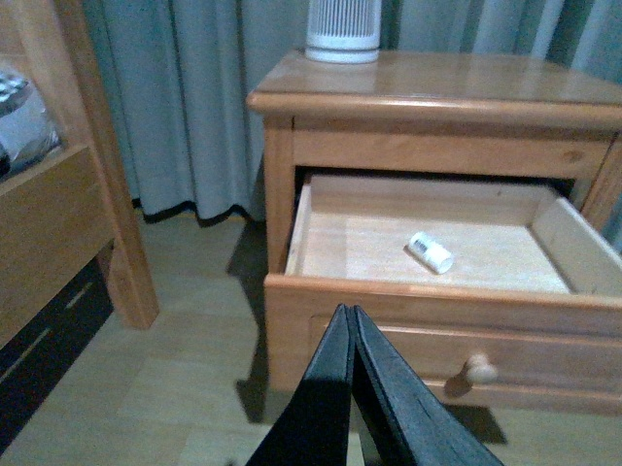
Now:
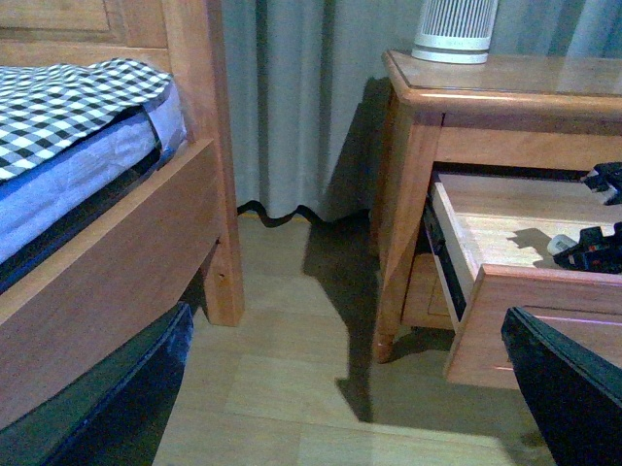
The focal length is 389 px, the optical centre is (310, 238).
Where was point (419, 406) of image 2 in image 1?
hidden
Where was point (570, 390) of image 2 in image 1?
on the gripper
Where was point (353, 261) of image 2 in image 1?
hidden
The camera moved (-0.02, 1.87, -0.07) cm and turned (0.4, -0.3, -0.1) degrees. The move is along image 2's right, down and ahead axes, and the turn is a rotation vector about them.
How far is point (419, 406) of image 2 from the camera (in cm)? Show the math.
Match in image 1: hidden, so can't triangulate
Estimated depth ≈ 63.6 cm
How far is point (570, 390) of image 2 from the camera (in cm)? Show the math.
Match in image 1: it moves with the camera, so can't triangulate
Estimated depth ≈ 7.7 cm
